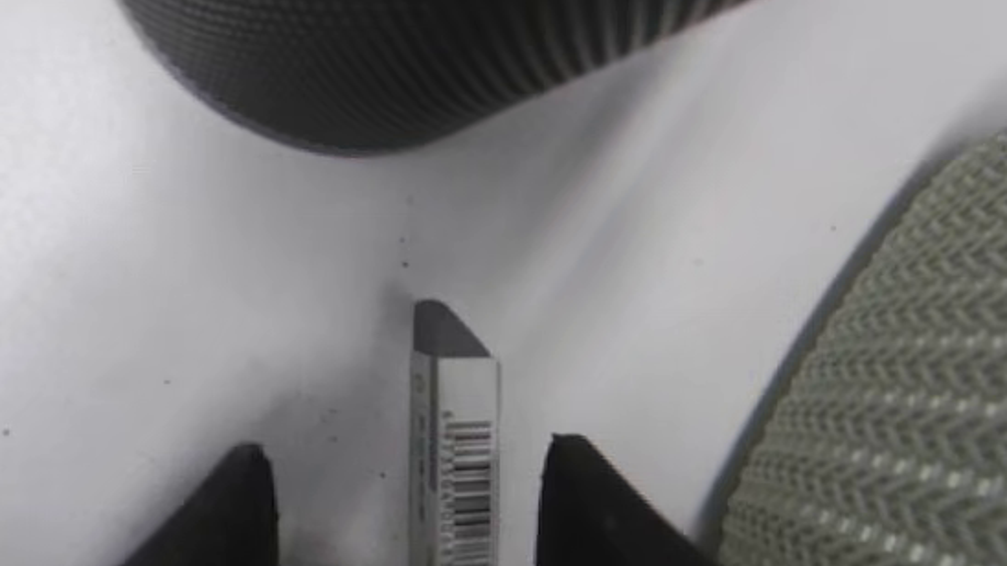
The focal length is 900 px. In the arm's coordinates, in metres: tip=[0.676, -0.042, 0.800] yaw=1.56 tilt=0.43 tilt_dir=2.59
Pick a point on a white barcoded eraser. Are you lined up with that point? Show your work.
White barcoded eraser: at (456, 487)
Where the gripper would land: (368, 467)
Offset right in the picture ≈ 0.011 m
Offset up in the picture ≈ -0.002 m
Picture right, in the arm's axes = (cos(yaw), sin(yaw)) = (cos(1.56), sin(1.56)) = (0.011, 1.000)
Picture up, in the arm's axes = (-sin(yaw), cos(yaw)) = (-1.000, 0.011)
Move = offset right × picture right + offset up × picture up = 0.011 × (0.011, 1.000) + (-0.002) × (-1.000, 0.011) = (0.002, 0.011) m
Goal = tip + move = (0.676, -0.042) + (0.002, 0.011) = (0.678, -0.031) m
Distance to move = √(0.002² + 0.011²) = 0.011 m
Lined up (within 0.02 m)? 0.011 < 0.02, so yes
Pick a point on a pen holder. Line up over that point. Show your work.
Pen holder: at (381, 10)
Where the gripper would land: (368, 467)
Offset right in the picture ≈ -0.015 m
Offset up in the picture ≈ 0.053 m
Picture right, in the arm's axes = (cos(yaw), sin(yaw)) = (cos(1.56), sin(1.56)) = (0.011, 1.000)
Picture up, in the arm's axes = (-sin(yaw), cos(yaw)) = (-1.000, 0.011)
Move = offset right × picture right + offset up × picture up = -0.015 × (0.011, 1.000) + 0.053 × (-1.000, 0.011) = (-0.053, -0.014) m
Goal = tip + move = (0.676, -0.042) + (-0.053, -0.014) = (0.623, -0.056) m
Distance to move = √((-0.053)² + (-0.014)²) = 0.055 m
Already lined up (within 0.02 m)? 0.055 ≥ 0.02, so no
